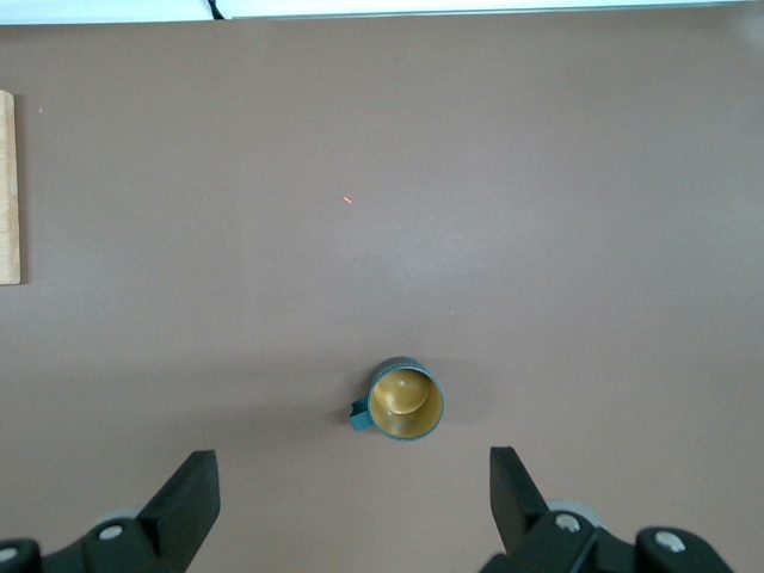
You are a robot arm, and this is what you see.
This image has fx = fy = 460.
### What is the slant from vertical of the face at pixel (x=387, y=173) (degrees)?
90

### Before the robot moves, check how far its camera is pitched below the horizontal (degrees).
89

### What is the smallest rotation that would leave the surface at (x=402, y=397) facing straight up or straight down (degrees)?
4

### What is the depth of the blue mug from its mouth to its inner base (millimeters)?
72

